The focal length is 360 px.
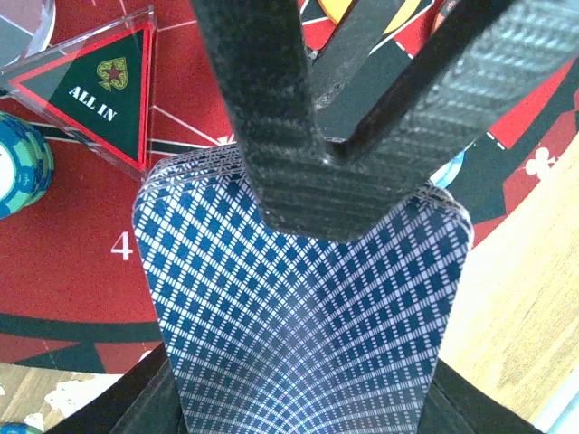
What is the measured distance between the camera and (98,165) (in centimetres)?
15.1

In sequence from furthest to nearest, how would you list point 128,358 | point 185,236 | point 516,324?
point 516,324, point 128,358, point 185,236

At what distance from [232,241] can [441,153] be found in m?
0.04

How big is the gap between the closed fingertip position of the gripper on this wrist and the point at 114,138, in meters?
0.11

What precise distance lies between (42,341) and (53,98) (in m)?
0.11

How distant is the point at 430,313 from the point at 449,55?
0.140 ft

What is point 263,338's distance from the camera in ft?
0.23

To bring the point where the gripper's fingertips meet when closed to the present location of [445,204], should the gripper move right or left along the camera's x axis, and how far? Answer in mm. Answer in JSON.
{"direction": "right", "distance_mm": 24}

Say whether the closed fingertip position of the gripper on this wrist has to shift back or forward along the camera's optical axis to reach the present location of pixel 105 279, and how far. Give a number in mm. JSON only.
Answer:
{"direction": "forward", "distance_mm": 64}

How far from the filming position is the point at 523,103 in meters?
0.17

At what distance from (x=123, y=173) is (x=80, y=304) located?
0.06 m

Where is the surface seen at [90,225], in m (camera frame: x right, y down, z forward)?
(-0.087, 0.002, 0.155)

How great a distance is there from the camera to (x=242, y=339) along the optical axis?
6.9 centimetres

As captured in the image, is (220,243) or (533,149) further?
(533,149)

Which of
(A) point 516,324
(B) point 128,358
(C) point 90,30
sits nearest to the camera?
(C) point 90,30

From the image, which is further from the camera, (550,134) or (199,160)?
(550,134)

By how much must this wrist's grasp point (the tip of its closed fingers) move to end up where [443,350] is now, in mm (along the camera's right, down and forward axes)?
(83, 36, 95)

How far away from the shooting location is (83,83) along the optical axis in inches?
5.55

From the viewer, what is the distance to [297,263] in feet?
0.21

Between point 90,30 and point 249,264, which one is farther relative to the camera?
point 90,30

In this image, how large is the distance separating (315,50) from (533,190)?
0.13 m

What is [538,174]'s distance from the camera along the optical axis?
17.6 centimetres

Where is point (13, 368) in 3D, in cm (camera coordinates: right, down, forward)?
(-12.8, 6.9, 16.4)

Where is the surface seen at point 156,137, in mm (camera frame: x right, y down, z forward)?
(-57, -36, 152)

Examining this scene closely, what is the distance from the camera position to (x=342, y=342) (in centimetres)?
6.9

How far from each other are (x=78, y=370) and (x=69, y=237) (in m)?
0.06

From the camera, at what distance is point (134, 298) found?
16.3cm
